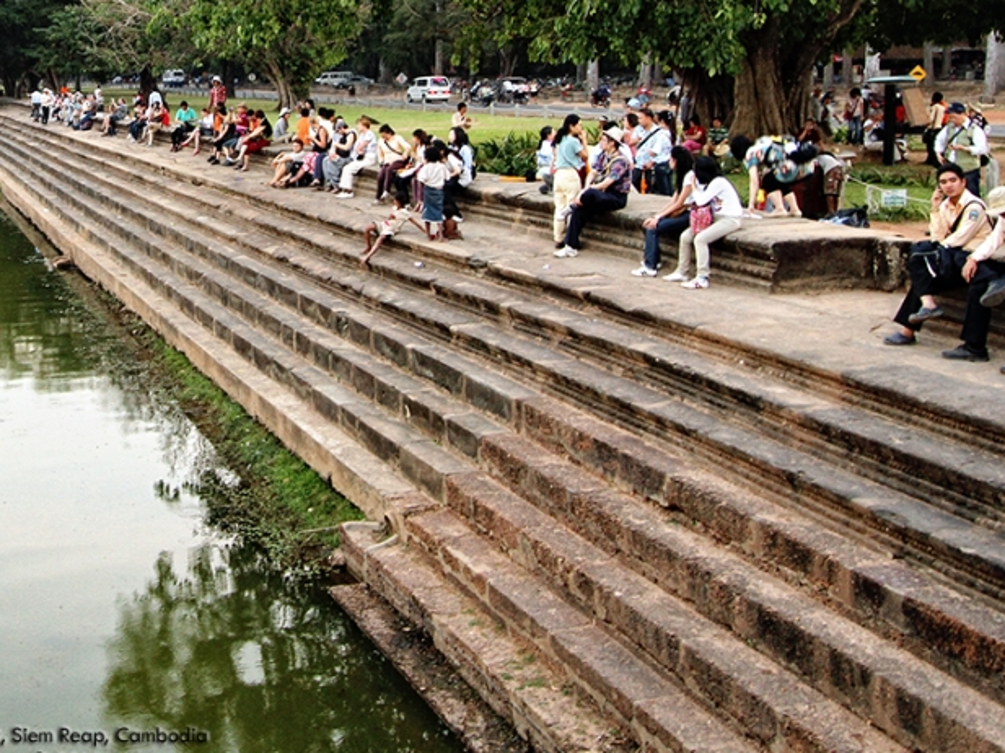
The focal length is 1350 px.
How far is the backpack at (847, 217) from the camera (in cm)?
1046.9
